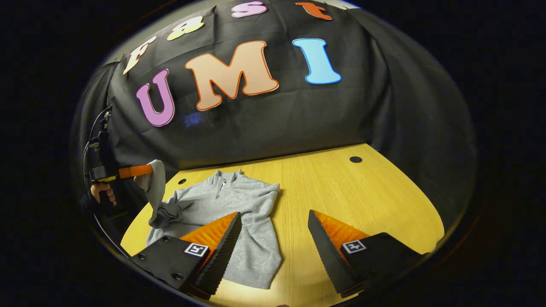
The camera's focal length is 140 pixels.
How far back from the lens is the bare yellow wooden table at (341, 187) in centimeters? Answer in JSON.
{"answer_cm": 39.1}
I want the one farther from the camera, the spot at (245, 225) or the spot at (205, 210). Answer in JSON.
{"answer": "spot at (205, 210)"}
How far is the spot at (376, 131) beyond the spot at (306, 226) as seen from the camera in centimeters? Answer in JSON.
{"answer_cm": 30.1}
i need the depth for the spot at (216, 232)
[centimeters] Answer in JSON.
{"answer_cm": 9.7}
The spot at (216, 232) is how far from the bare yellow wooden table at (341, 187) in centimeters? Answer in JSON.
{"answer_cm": 39.9}
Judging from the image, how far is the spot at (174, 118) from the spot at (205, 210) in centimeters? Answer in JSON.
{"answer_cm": 54.4}
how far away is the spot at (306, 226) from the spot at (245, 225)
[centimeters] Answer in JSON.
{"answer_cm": 14.9}
